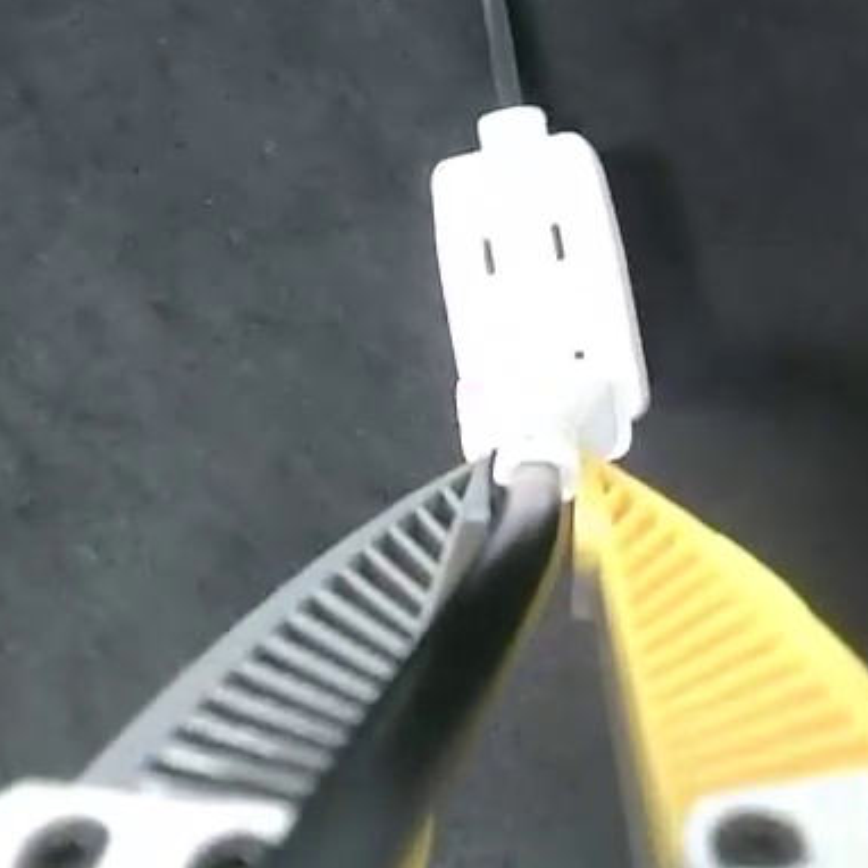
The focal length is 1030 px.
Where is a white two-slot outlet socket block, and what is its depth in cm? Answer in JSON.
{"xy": [537, 273], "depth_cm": 16.1}
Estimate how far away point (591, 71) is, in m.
0.194
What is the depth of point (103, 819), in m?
0.073
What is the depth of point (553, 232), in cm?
16.3
